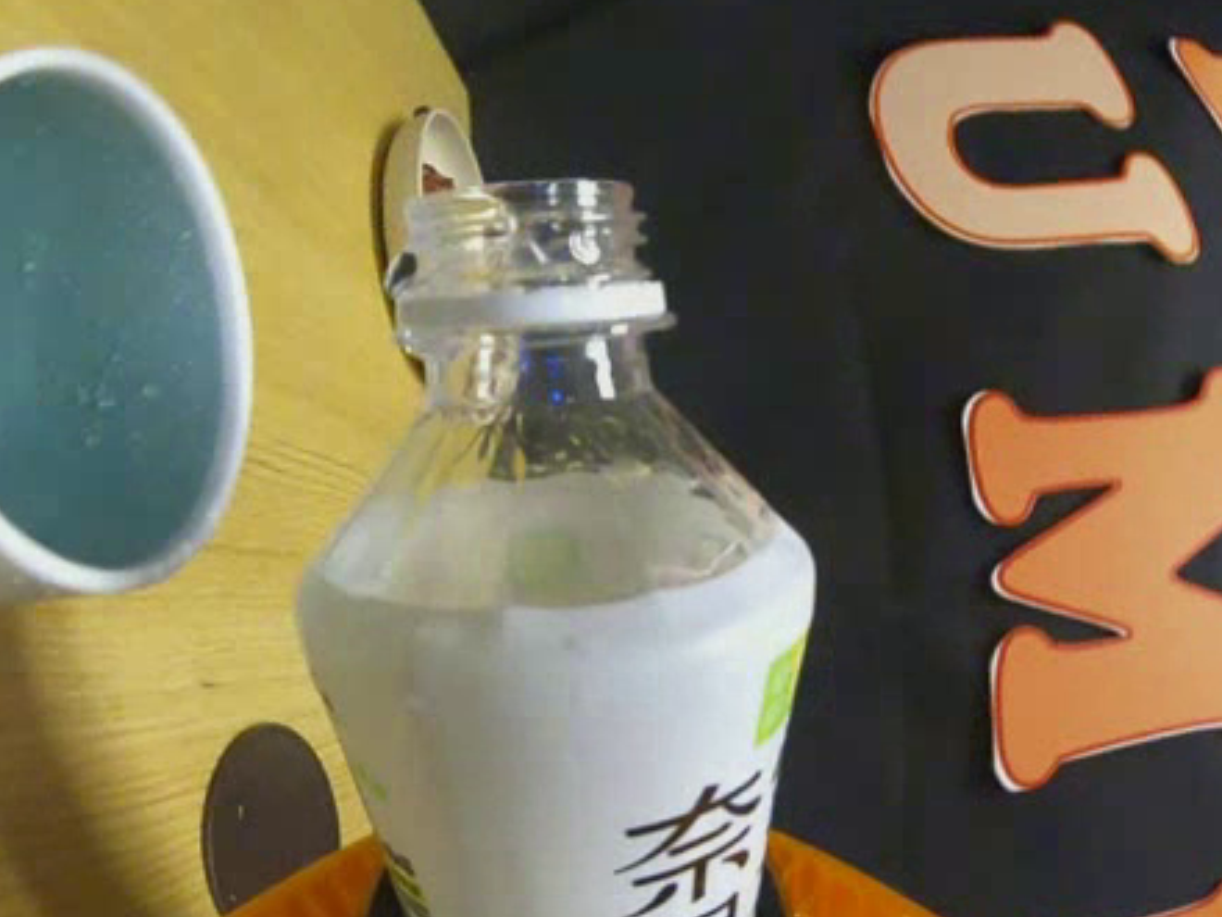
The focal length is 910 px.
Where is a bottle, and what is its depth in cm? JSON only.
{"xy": [562, 576], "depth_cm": 8.4}
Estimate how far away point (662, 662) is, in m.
0.081
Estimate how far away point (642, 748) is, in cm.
8.4
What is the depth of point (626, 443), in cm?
9.4
